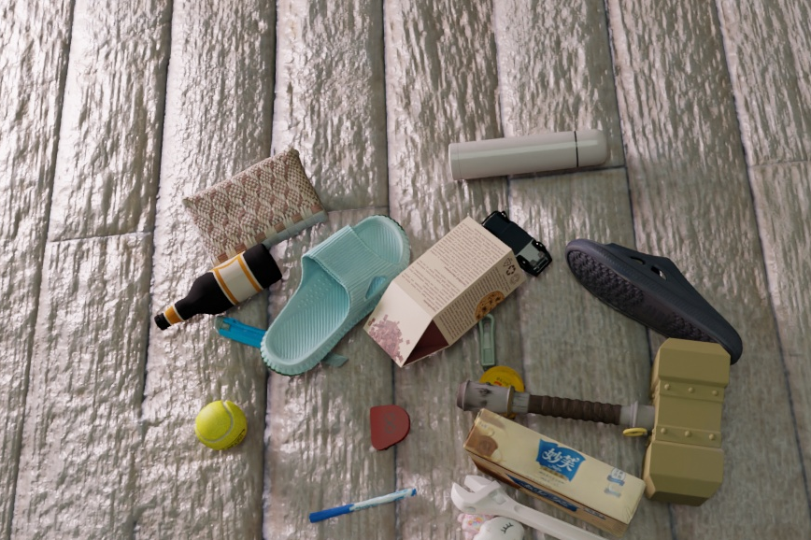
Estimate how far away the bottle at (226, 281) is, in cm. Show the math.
Edges: (156, 325), (274, 259)
Actual size parallel to the image plane ≈ 19.0 cm
Size in pixels = √((274 - 156)² + (325 - 259)²) = 135 px
Focal length ≈ 860 px
Depth = focal length × actual size / size in pixels = 860 × 19.0 / 135 = 121.0 cm
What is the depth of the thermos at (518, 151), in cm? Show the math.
Edges: (449, 163), (608, 145)
Actual size parallel to the image plane ≈ 22.9 cm
Size in pixels = √((608 - 449)² + (163 - 145)²) = 160 px
Depth = focal length × actual size / size in pixels = 860 × 22.9 / 160 = 123.1 cm
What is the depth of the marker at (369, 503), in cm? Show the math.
Edges: (308, 518), (416, 491)
Actual size parallel to the image plane ≈ 14.4 cm
Size in pixels = √((416 - 308)² + (518 - 491)²) = 111 px
Depth = focal length × actual size / size in pixels = 860 × 14.4 / 111 = 111.6 cm
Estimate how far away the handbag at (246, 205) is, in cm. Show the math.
Edges: (200, 235), (311, 181)
Actual size parallel to the image plane ≈ 17.9 cm
Size in pixels = √((311 - 200)² + (235 - 181)²) = 123 px
Depth = focal length × actual size / size in pixels = 860 × 17.9 / 123 = 125.2 cm
